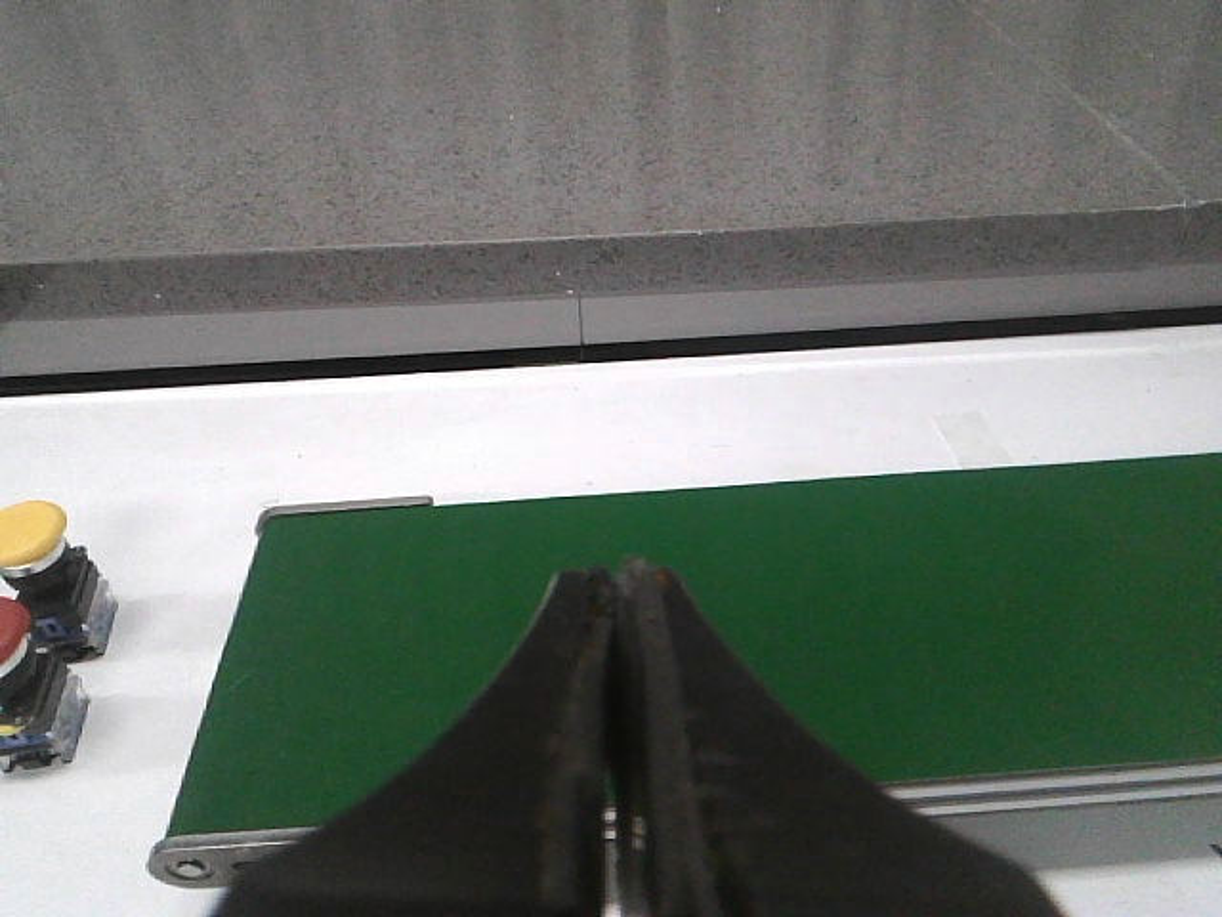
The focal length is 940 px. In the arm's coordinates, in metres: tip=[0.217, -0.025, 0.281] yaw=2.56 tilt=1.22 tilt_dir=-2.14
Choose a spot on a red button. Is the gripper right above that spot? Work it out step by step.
Red button: pixel (14, 619)
Going straight down, the gripper lands: below the image
Offset right in the image ~ -0.235 m
Offset up in the image ~ 0.168 m
Image right, in the arm's axes = (cos(yaw), sin(yaw)) = (cos(2.56), sin(2.56)) = (-0.836, 0.549)
Image up, in the arm's axes = (-sin(yaw), cos(yaw)) = (-0.549, -0.836)
Move = offset right * image right + offset up * image up = -0.235 * (-0.836, 0.549) + 0.168 * (-0.549, -0.836) = (0.104, -0.269) m
Goal = tip + move = (0.217, -0.025) + (0.104, -0.269) = (0.321, -0.294) m
Length of the move = sqrt(0.104**2 + (-0.269)**2) = 0.288 m
Lined up (within 0.02 m)? 0.288 >= 0.02, so no
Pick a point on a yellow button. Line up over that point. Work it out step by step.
Yellow button: pixel (31, 526)
Going straight down, the gripper lands: below the image
Offset right in the image ~ -0.252 m
Offset up in the image ~ 0.219 m
Image right, in the arm's axes = (cos(yaw), sin(yaw)) = (cos(2.56), sin(2.56)) = (-0.836, 0.549)
Image up, in the arm's axes = (-sin(yaw), cos(yaw)) = (-0.549, -0.836)
Move = offset right * image right + offset up * image up = -0.252 * (-0.836, 0.549) + 0.219 * (-0.549, -0.836) = (0.090, -0.321) m
Goal = tip + move = (0.217, -0.025) + (0.090, -0.321) = (0.307, -0.346) m
Length of the move = sqrt(0.090**2 + (-0.321)**2) = 0.333 m
Lined up already (within 0.02 m)? 0.333 >= 0.02, so no
